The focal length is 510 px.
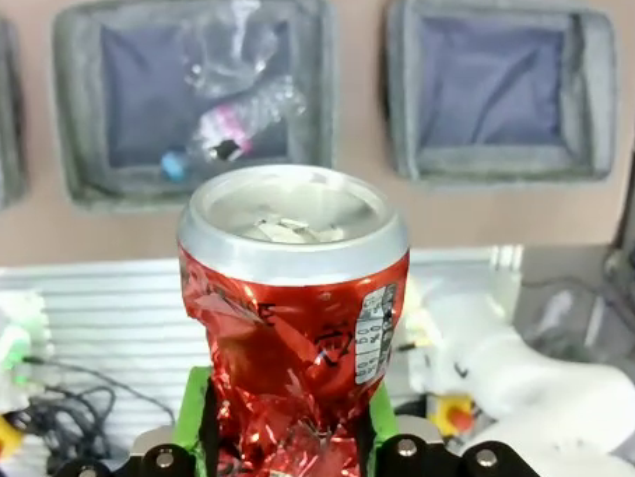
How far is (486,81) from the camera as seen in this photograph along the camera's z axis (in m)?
0.597

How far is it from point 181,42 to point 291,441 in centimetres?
49.8

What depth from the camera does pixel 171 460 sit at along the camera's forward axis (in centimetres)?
9.9

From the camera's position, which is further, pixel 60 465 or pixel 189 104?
pixel 60 465

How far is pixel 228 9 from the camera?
1.633 feet

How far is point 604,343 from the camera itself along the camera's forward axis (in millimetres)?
2000

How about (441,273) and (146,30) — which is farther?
(441,273)

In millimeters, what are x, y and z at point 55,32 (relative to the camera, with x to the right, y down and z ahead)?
(-258, -210, 440)

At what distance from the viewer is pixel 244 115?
1.708ft

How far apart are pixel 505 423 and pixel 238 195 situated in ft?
1.811

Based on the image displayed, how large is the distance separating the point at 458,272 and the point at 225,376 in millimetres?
780

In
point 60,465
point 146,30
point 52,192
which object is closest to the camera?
point 146,30

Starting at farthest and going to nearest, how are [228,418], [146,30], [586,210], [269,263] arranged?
[586,210] → [146,30] → [228,418] → [269,263]

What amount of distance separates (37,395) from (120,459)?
214mm

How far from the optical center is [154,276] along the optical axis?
764 millimetres

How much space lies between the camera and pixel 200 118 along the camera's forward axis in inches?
21.86

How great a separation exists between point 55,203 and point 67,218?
2.5 cm

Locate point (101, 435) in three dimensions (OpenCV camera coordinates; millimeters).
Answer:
(-395, 364, 842)

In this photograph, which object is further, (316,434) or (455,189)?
(455,189)

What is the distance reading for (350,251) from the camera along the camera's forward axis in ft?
0.337

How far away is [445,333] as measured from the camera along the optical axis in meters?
0.784

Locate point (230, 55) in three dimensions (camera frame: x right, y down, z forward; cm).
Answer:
(-8.9, -19.4, 51.4)

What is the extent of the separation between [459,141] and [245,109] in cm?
27.0
